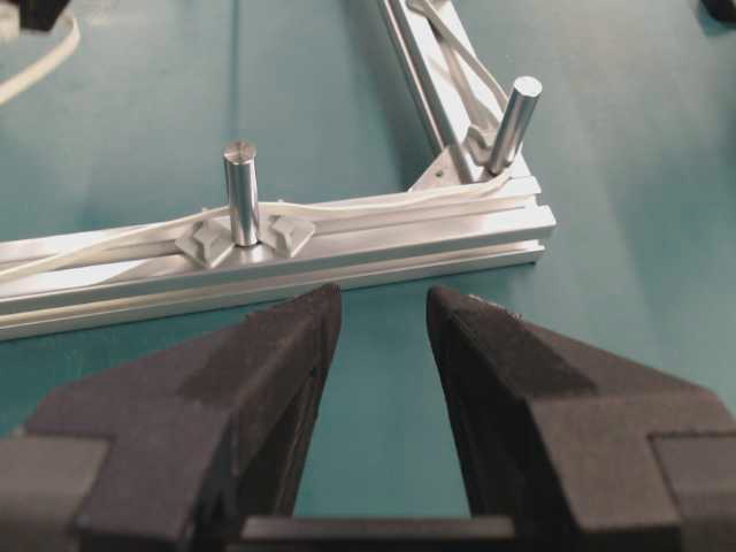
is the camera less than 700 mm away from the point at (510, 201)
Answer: yep
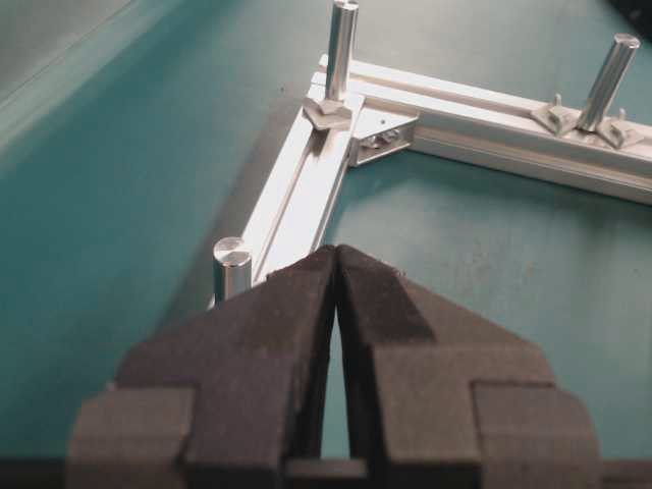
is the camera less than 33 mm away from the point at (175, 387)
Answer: nope
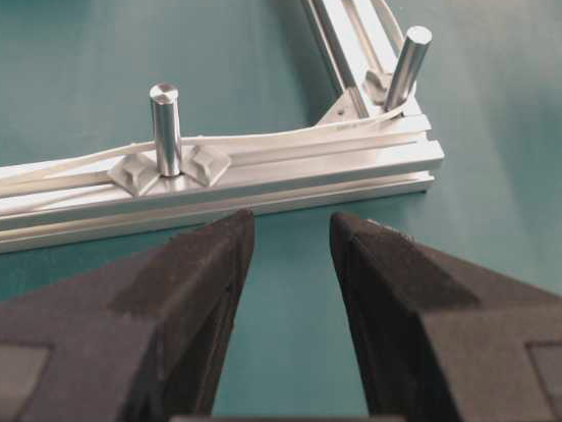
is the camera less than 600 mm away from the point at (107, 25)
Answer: yep
